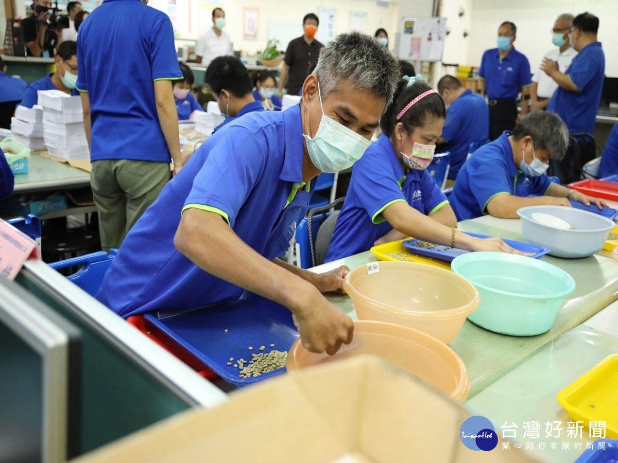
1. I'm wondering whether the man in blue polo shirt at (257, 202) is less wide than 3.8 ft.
yes
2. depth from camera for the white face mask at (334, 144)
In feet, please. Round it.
5 ft
